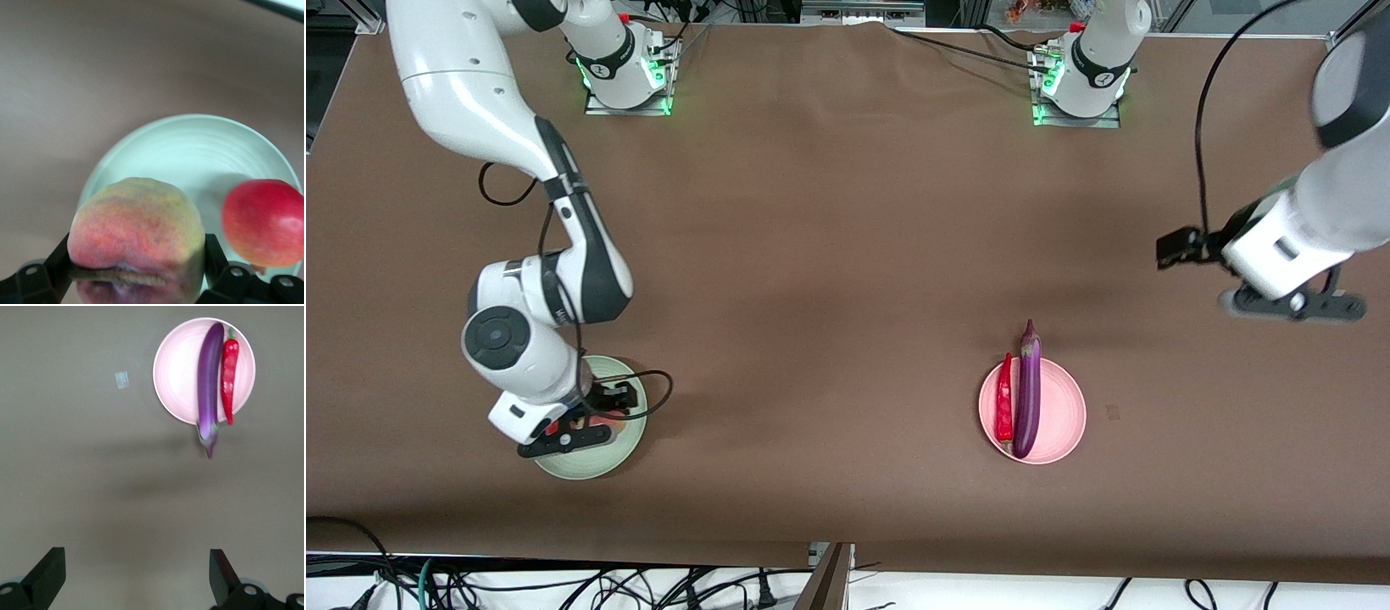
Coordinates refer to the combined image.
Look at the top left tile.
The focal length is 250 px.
Q1. What's the distance to the point at (69, 77) from the camera position, in mm? Use a full sentence.
A1. The depth of the point at (69, 77) is 248 millimetres.

Q2. Tell me the distance from the viewpoint to the peach located at (137, 237). In mm, please. Use a full sentence.
A2. Looking through the camera, the peach located at (137, 237) is about 119 millimetres away.

Q3. The pomegranate located at (267, 222) — depth, in mm? Use a full sentence.
A3. The picture puts the pomegranate located at (267, 222) at a depth of 200 millimetres.

Q4. Is the point at (132, 92) further away from the camera than the point at (291, 196)?
A4. yes

Q5. Measure the point at (132, 92) to the point at (281, 36), straight line. In mm, please. Use a full sentence.
A5. distance from the point at (132, 92) to the point at (281, 36) is roughly 177 millimetres

Q6. How far is the point at (80, 133) from me, looking through this camera, in mm? Use a full sentence.
A6. The distance between the camera and the point at (80, 133) comes out to 250 millimetres.

Q7. Are the camera and the point at (21, 124) more than 100 millimetres apart?
A7. yes

